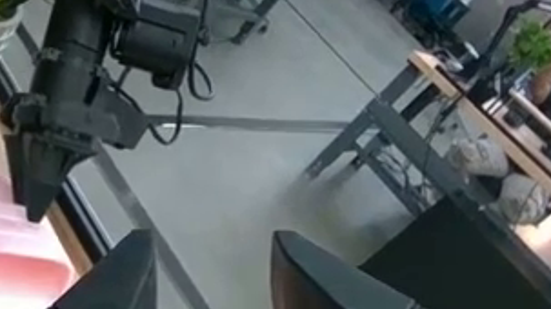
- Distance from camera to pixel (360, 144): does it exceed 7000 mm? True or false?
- false
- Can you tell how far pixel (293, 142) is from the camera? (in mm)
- Somewhere near 3438 mm.
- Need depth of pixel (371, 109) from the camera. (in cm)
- 315.0 cm from the camera.
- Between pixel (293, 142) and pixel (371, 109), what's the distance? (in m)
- That's roughly 0.507 m.
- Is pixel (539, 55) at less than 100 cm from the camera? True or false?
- false
